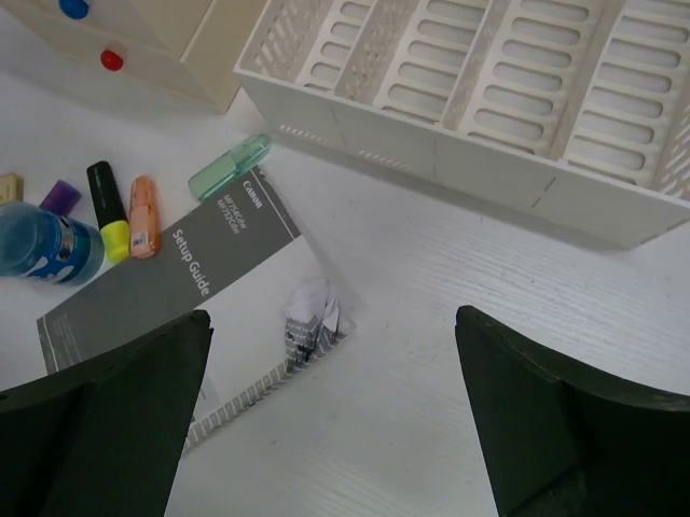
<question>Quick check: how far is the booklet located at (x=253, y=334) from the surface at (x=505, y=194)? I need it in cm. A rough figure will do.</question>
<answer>23 centimeters</answer>
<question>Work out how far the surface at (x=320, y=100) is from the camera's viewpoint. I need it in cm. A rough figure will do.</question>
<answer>31 centimeters</answer>
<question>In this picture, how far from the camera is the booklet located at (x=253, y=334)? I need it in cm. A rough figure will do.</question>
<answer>36 centimeters</answer>
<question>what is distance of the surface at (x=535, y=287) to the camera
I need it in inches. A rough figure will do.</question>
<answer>13 inches</answer>
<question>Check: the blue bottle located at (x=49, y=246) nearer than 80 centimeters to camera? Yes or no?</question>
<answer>yes</answer>
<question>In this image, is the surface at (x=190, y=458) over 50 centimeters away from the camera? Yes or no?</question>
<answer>no</answer>
